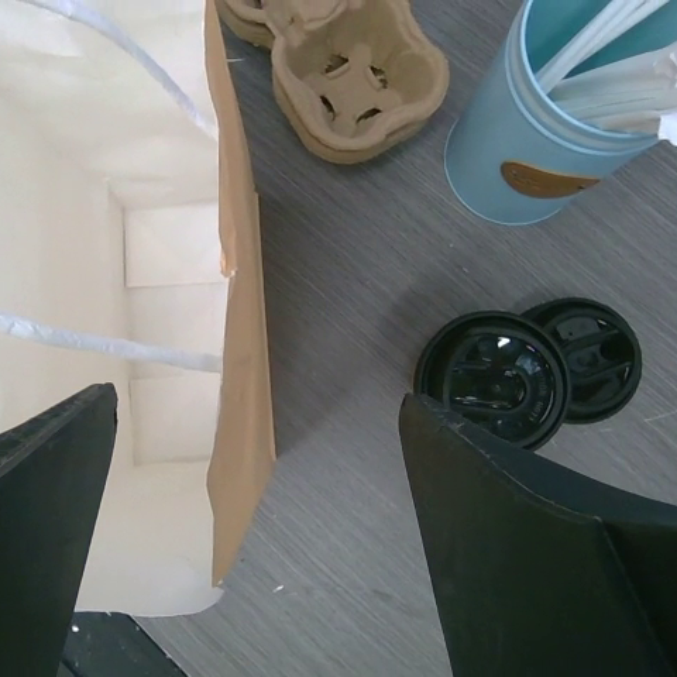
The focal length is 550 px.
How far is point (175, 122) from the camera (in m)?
0.305
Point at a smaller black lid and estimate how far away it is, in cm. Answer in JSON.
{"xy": [597, 342], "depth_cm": 37.3}
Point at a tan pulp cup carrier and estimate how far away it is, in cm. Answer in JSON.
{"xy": [358, 74], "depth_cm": 40.8}
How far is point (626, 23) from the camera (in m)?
0.298
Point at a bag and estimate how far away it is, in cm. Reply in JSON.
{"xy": [43, 154], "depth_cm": 29.6}
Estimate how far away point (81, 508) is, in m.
0.123
